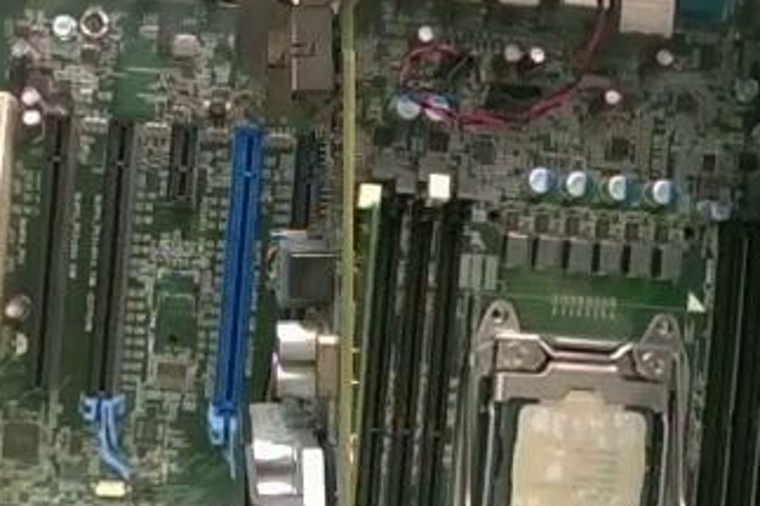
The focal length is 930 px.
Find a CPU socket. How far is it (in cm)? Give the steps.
Position in the image: (570, 500)
Edges: (457, 445), (687, 461)
Apparent span = √((687 − 457)² + (461 − 445)²) = 231 px
Real span ≈ 7.7 cm
Distance = focal length × real span ÷ apparent span = 930 × 7.7 ÷ 231 = 31.0 cm
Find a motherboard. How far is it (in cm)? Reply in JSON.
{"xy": [603, 262], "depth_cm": 30.5}
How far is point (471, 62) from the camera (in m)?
0.294
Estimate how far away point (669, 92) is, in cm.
30.9
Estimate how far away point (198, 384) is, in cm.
30.7
